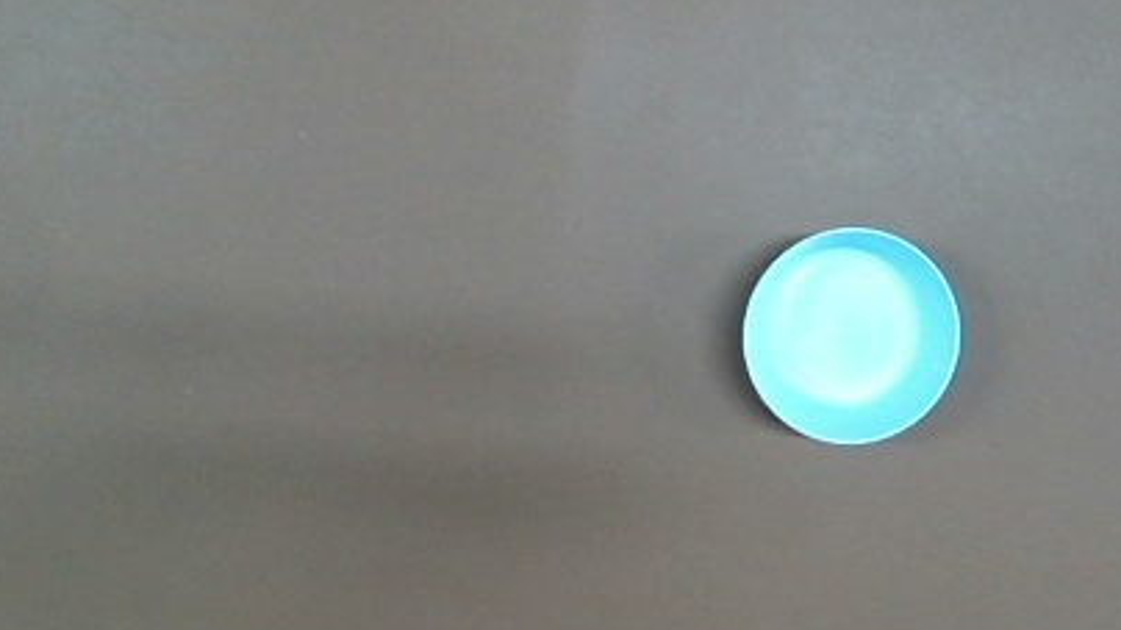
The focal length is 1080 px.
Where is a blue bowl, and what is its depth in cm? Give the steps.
Pixel: (850, 320)
Edges: (851, 228), (851, 442)
Size in pixels = 442 - 228 = 214 px
True size: about 12.3 cm
Depth = focal length * true size / size in pixels = 1080 * 12.3 / 214 = 62.1 cm
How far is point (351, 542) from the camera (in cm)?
64.5
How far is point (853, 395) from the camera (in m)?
0.63
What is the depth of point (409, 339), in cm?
63.3
